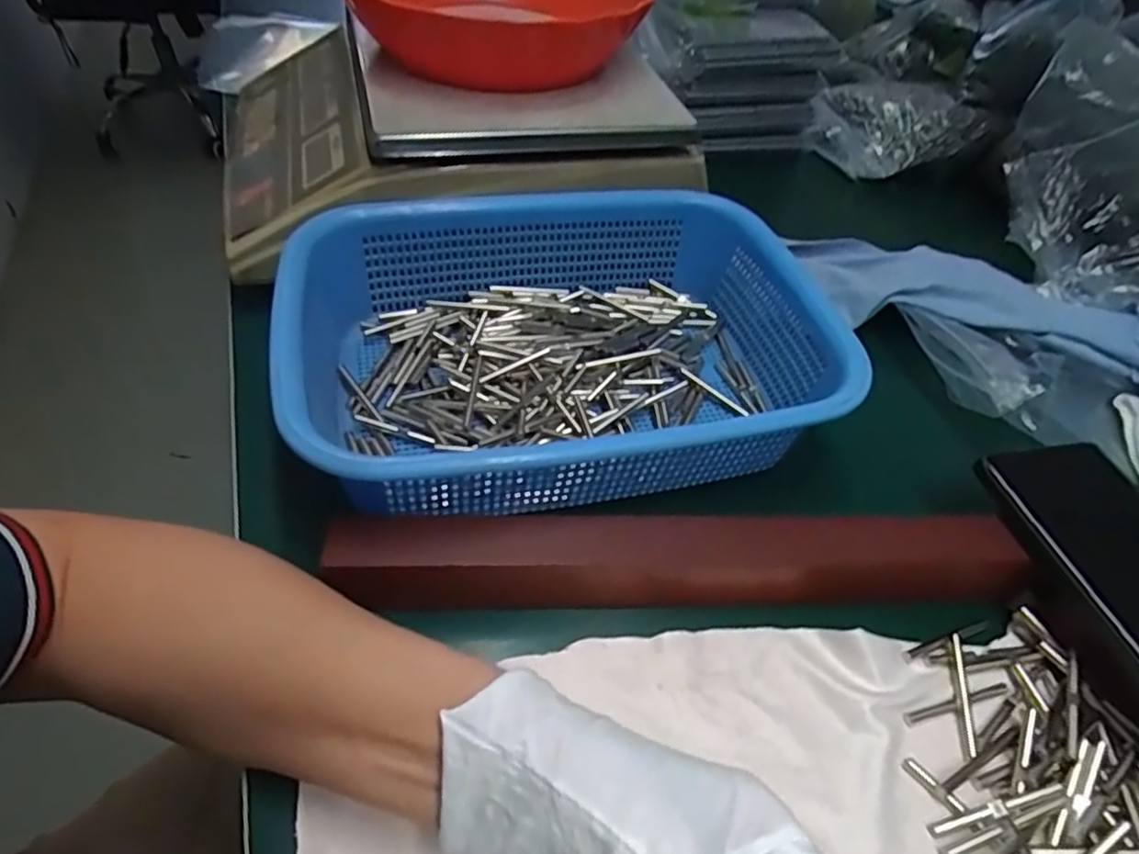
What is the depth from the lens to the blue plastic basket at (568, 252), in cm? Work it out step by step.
Opposite edges: (267, 369), (857, 335)
Physical size parallel to the image plane ≈ 33.0 cm
Size in pixels = √((857 - 267)² + (369 - 335)²) = 591 px
Focal length ≈ 650 px
Distance = focal length · physical size / size in pixels = 650 · 33.0 / 591 = 36.3 cm
